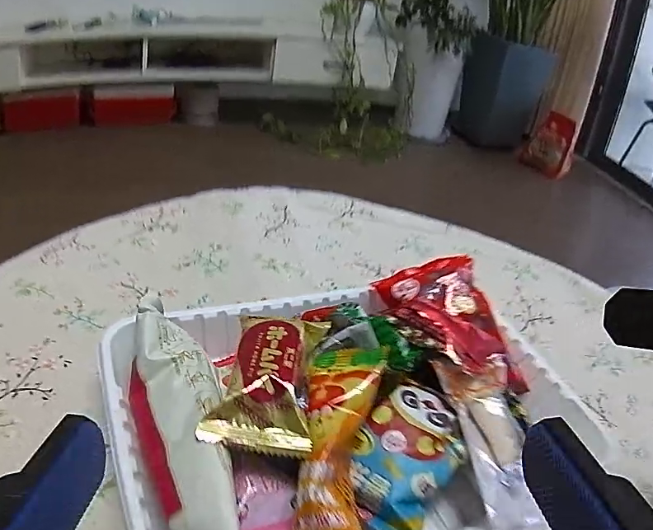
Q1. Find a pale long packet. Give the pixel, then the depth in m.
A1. (x=180, y=433), 0.19 m

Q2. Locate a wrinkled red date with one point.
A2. not in view

